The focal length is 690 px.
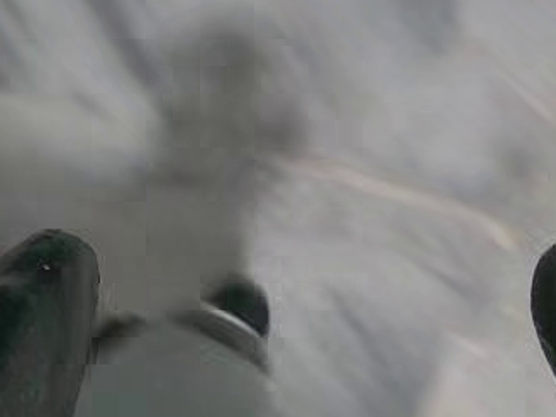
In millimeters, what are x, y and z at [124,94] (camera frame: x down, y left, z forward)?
(-107, 145, 649)

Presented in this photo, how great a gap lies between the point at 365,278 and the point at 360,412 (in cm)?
12.8

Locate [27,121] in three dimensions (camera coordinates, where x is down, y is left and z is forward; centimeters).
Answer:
(-8.1, 23.3, 63.8)

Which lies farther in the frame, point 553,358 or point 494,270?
point 494,270

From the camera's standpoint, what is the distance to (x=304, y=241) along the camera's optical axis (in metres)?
0.66

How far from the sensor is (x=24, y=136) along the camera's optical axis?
63.7 centimetres

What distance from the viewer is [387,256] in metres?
0.67

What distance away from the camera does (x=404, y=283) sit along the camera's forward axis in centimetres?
66.9

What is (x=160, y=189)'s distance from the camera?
0.65 metres

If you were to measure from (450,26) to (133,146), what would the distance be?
1.077 feet

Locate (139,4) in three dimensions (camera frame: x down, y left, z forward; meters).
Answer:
(-0.193, 0.131, 0.654)

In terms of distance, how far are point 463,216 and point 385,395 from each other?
0.19 metres

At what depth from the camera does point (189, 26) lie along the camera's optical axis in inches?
25.89

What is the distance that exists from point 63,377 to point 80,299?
1.3cm

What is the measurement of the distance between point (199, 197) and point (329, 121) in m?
0.14

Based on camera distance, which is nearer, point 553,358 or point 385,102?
point 553,358

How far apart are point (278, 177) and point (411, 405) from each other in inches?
9.96

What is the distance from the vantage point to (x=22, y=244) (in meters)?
0.09

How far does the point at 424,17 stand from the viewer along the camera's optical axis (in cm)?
68.3

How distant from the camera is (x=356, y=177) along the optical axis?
668 mm
